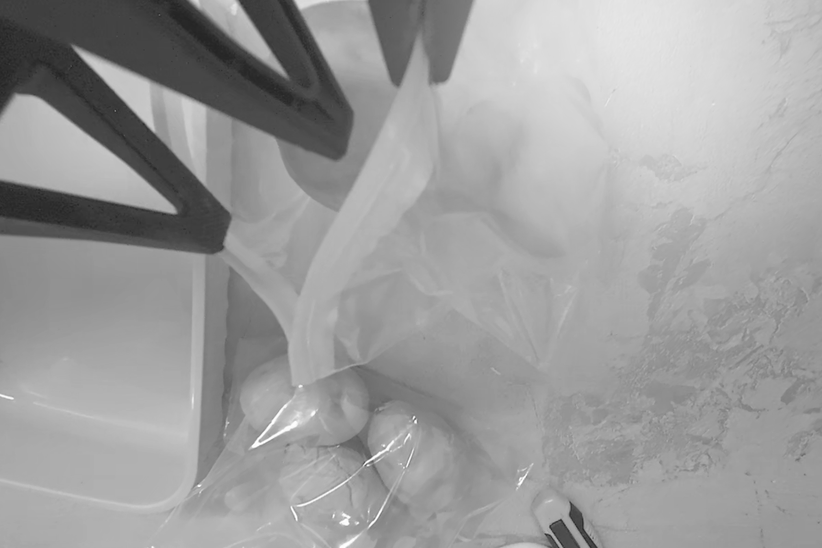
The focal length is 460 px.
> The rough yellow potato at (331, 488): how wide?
8.1 centimetres.
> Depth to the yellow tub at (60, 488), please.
33.6 centimetres.
